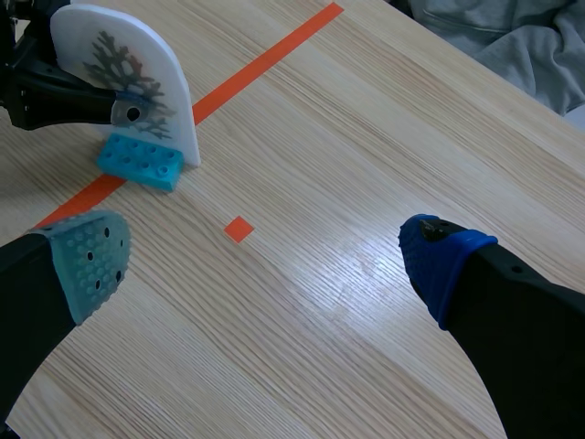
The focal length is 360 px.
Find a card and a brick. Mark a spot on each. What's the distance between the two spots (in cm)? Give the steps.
Card: at (111, 41), depth: about 22.7 cm
Brick: at (140, 162), depth: about 30.7 cm
Difference in the image plane: about 6.7 cm
Depth difference = 30.7 - 22.7 = 8.0 cm
Distance = sqrt(difference in the image plane^2 + depth difference^2) = sqrt(6.7^2 + 8.0^2) = 10.4 cm
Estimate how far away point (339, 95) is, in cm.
40.9
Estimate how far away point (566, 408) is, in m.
0.061
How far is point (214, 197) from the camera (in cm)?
33.0
